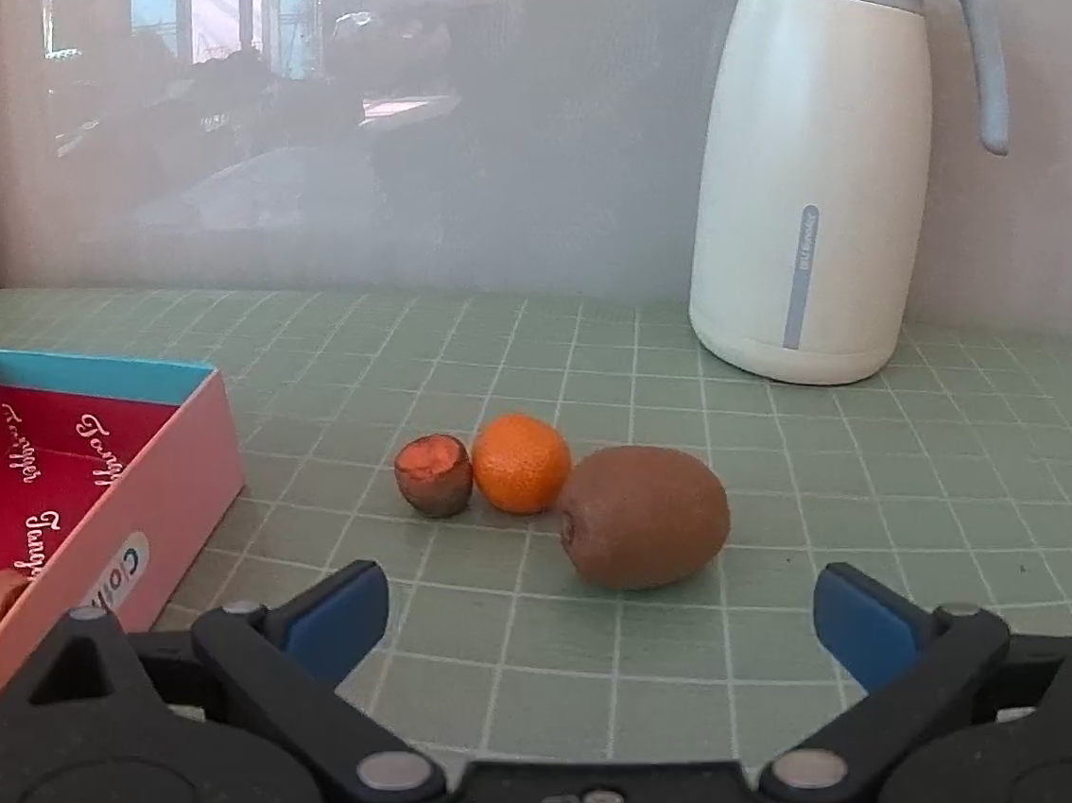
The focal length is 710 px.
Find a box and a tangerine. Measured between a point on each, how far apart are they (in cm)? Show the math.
Box: at (148, 487), depth ≈ 20.6 cm
Tangerine: at (521, 460), depth ≈ 26.5 cm
Offset in the image plane ≈ 12.7 cm
Depth offset = 26.5 − 20.6 = 5.9 cm
Total distance = √(offset in the image plane² + depth offset²) = √(12.7² + 5.9²) = 14.0 cm
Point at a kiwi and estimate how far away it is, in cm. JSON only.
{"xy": [646, 517], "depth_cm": 22.7}
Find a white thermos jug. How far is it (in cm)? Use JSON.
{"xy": [810, 178], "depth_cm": 33.0}
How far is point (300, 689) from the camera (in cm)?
6.7
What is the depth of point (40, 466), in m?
0.271
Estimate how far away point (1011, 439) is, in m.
0.340
